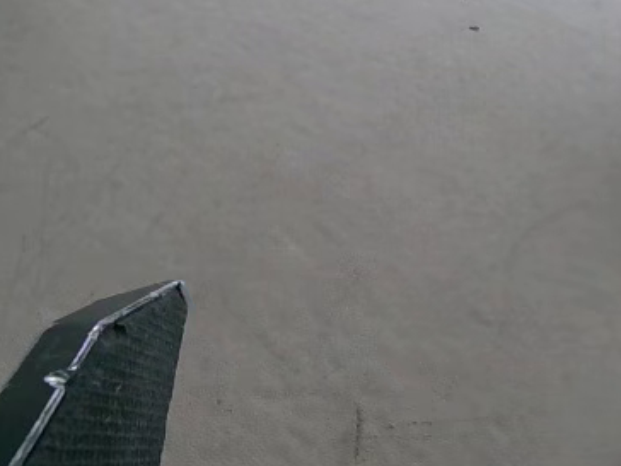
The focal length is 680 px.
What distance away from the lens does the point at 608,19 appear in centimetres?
23.7

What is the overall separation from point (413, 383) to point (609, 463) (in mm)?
43

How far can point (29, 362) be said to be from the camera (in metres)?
0.072

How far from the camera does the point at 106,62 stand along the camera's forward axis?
203mm

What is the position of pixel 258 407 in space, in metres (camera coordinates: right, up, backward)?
(-0.010, -0.035, -0.137)

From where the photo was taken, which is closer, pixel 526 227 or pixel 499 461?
pixel 499 461

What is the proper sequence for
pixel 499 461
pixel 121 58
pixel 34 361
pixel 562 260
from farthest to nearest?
1. pixel 121 58
2. pixel 562 260
3. pixel 499 461
4. pixel 34 361

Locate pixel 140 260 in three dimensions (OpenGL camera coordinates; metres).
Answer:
(-0.039, -0.006, -0.159)

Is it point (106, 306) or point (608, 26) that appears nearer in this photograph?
point (106, 306)

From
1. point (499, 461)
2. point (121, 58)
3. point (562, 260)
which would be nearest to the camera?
point (499, 461)

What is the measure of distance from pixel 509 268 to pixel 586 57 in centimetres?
10.1

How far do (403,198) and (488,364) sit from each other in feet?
0.164

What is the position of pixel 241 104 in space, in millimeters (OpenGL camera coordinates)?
(-19, 36, -194)

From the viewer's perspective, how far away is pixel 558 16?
0.769ft

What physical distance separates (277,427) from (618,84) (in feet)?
0.522

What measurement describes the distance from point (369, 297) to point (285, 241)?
0.083 ft

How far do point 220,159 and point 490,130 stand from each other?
0.255ft

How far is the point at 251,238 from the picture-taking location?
0.540 feet

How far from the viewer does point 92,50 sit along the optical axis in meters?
0.206

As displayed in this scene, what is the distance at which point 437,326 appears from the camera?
0.151 meters

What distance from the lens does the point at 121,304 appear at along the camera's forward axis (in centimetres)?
8.5

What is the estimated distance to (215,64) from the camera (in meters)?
0.205

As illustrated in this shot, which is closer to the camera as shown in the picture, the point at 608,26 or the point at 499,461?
the point at 499,461
